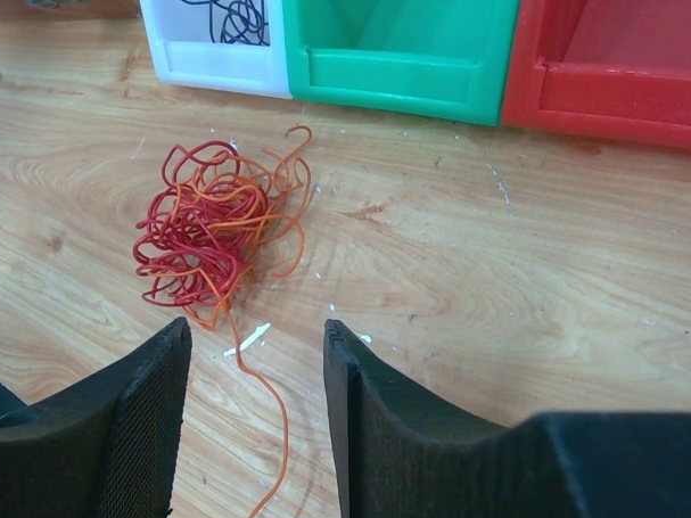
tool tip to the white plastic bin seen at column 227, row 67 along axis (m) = 0.22
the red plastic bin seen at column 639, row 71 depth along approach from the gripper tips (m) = 0.10
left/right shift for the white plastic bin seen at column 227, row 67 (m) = 0.03 left
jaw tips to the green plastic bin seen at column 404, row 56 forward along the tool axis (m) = 0.16
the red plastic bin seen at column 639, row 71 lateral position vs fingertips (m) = 0.15 right
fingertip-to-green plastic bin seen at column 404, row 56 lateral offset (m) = 0.07 right
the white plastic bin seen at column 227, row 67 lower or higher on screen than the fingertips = higher
